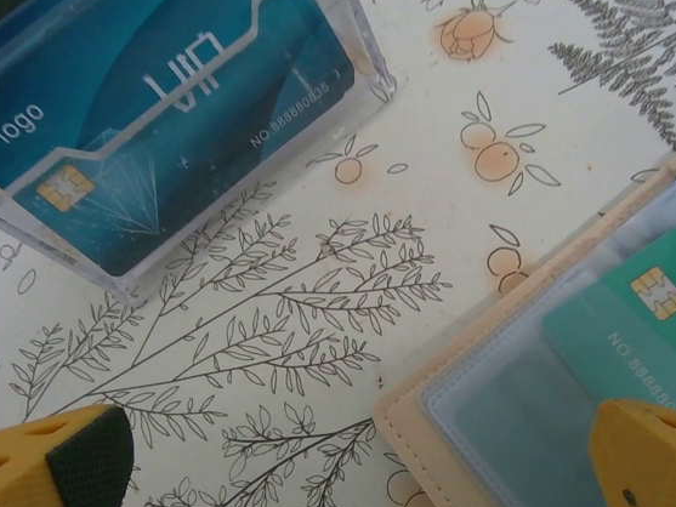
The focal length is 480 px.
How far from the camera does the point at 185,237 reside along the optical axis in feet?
0.463

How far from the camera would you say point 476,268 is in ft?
0.426

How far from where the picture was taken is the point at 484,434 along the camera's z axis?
114 mm

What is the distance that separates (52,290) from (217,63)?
0.295ft

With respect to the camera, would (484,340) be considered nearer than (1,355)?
Yes

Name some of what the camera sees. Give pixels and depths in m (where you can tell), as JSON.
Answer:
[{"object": "flowery tablecloth", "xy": [270, 322], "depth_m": 0.137}, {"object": "blue card", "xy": [148, 103], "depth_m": 0.120}, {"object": "clear stand", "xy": [361, 61]}]

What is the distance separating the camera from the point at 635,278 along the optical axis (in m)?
0.115

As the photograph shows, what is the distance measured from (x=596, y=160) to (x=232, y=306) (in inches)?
4.38

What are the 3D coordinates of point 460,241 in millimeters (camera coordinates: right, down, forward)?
(34, -3, 132)

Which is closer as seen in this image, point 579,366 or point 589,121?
point 579,366

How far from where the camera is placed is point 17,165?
4.54 inches

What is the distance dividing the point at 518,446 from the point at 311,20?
0.390 ft

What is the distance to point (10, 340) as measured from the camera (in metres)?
0.150

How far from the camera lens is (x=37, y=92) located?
11.2 cm

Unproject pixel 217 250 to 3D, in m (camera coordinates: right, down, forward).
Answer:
(-0.036, -0.001, 0.145)

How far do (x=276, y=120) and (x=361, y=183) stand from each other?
0.100 ft

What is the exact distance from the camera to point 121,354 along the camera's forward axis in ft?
0.467

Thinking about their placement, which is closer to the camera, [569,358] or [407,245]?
[569,358]
